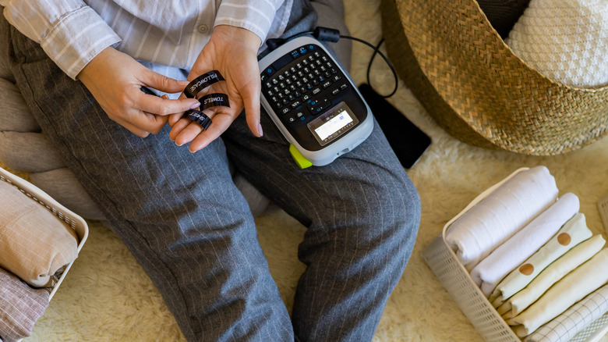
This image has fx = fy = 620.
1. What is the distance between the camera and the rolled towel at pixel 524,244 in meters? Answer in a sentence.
I'd say 0.957 m.
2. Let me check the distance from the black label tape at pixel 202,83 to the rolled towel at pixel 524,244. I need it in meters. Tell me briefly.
About 0.552 m.
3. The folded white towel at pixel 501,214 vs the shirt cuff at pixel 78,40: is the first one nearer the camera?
No
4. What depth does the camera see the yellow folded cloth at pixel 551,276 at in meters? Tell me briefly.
Approximately 0.939 m.
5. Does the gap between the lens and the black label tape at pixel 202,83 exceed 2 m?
No
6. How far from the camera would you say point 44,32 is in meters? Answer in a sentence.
It's roughly 0.778 m from the lens.
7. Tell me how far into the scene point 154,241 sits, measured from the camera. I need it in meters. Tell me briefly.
Roughly 0.853 m.
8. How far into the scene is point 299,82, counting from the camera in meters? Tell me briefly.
About 0.889 m from the camera.
